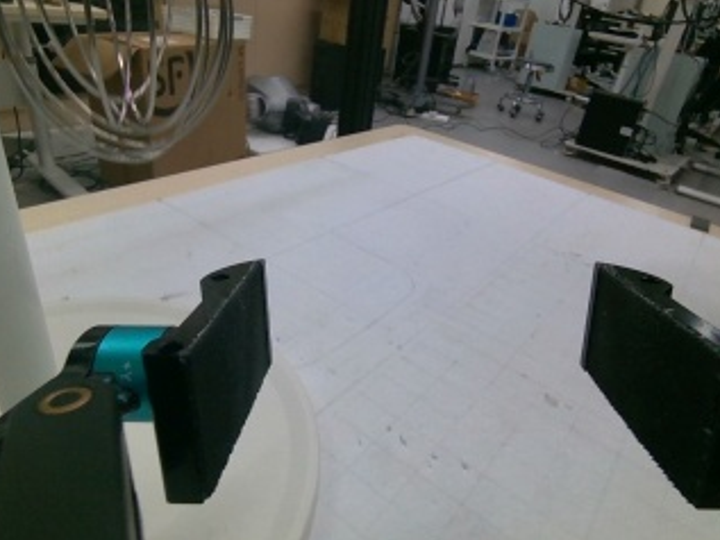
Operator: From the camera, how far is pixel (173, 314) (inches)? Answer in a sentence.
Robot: Along the camera's viewing axis, pixel (173, 314) is 10.9 in out.
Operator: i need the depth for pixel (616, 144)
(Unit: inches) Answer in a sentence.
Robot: The camera is separated from pixel (616, 144) by 122.2 in.
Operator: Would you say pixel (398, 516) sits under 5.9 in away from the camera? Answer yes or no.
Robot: No.
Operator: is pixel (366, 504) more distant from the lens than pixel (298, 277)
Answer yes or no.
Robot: No.
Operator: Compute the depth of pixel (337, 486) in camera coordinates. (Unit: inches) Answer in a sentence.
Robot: Pixel (337, 486) sits 8.3 in from the camera.
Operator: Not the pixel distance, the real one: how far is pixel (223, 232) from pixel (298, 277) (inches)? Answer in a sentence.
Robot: In the real scene, pixel (223, 232) and pixel (298, 277) are separated by 3.2 in, point to point.
